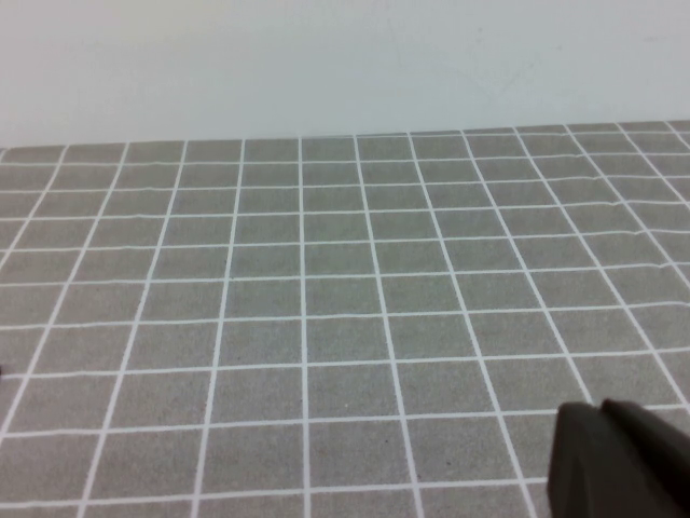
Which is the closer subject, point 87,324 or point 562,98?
point 87,324

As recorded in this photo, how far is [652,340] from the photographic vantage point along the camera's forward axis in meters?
0.35

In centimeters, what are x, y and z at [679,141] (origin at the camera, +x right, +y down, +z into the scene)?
(28.3, -11.1, 55.5)

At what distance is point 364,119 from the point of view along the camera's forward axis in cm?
55.3

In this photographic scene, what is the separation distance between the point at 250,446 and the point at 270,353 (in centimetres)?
5.9

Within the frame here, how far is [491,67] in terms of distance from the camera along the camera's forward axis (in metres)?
0.54

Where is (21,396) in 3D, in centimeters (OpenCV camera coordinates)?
(-15.3, 5.8, 31.3)

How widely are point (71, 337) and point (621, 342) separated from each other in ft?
0.95

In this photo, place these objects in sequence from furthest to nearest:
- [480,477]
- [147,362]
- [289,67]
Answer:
[289,67] > [147,362] > [480,477]

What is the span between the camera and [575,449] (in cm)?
10.3

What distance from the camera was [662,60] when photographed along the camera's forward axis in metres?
0.55

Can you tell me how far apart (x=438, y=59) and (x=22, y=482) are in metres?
0.42

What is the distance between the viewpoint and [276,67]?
0.52m

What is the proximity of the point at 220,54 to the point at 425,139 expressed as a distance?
17.9cm

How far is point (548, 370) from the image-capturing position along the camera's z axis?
1.085 feet

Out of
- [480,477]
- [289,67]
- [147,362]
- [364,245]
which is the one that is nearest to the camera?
[480,477]

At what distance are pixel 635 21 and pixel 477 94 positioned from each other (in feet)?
0.44

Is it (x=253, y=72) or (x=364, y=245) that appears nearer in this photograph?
(x=364, y=245)

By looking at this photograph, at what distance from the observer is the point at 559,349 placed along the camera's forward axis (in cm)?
34.3

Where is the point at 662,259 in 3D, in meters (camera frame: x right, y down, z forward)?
(0.200, -0.009, 0.413)

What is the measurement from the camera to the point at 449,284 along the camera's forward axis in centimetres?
38.8

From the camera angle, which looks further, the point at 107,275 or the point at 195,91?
the point at 195,91

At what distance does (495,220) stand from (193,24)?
10.69 inches
